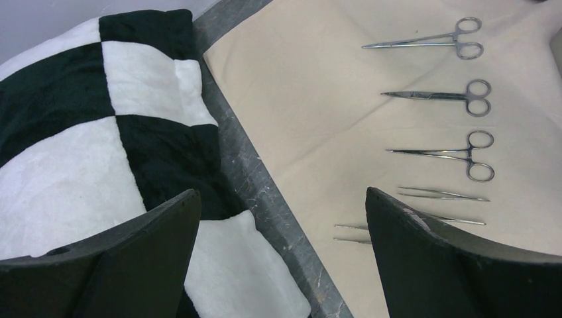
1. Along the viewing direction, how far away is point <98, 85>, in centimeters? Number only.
34.6
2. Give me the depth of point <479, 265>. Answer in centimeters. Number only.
6.2
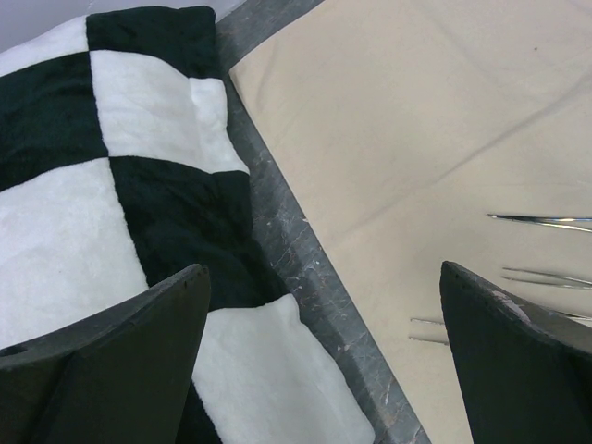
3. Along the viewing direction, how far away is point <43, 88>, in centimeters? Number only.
37.6
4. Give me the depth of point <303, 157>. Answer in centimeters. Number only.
46.3
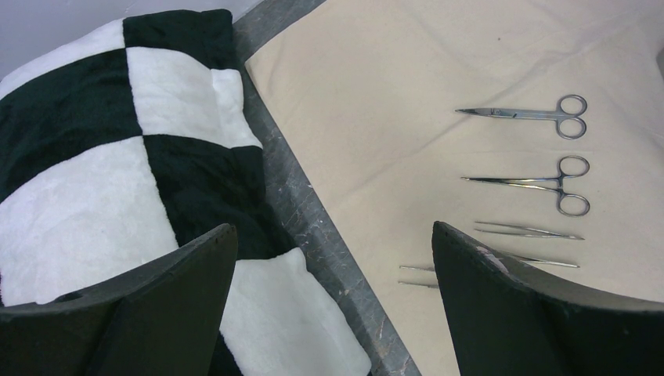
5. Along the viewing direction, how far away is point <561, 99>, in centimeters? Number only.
37.6
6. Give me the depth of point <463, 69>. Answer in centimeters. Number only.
42.4
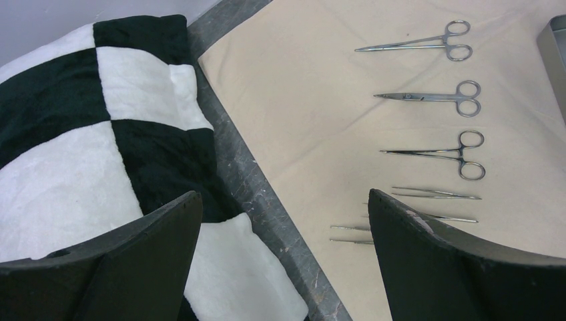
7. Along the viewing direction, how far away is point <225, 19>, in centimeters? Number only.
56.5
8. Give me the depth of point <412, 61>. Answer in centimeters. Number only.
42.1
